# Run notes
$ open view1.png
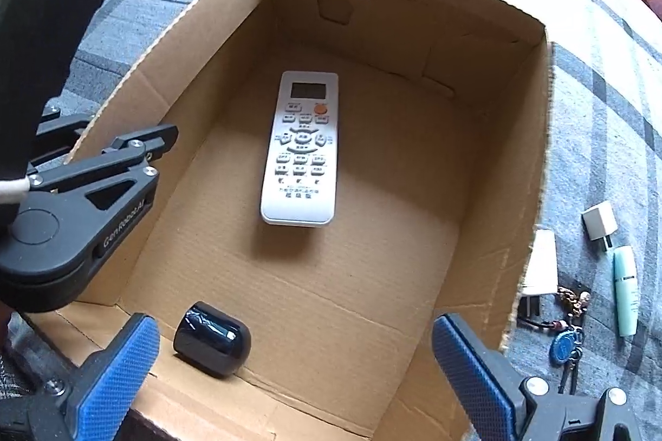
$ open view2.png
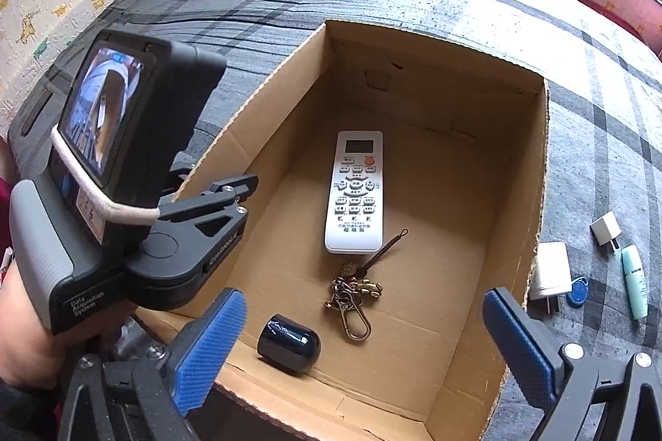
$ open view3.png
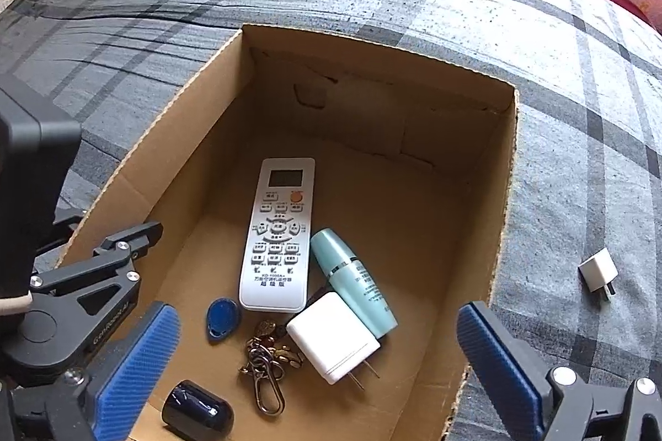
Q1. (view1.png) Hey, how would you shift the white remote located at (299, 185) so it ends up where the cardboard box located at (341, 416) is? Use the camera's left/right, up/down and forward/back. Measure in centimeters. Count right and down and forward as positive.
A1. (2.9, 15.7, -2.1)

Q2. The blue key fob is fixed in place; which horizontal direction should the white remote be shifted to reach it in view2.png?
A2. right

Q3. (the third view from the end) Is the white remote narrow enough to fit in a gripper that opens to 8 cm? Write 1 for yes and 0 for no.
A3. 1

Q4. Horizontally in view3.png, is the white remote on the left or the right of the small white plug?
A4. left

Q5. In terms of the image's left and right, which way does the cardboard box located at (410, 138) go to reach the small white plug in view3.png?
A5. right

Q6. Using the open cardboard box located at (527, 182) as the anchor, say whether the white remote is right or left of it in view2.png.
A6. left

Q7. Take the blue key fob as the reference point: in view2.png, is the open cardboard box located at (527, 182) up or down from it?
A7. up

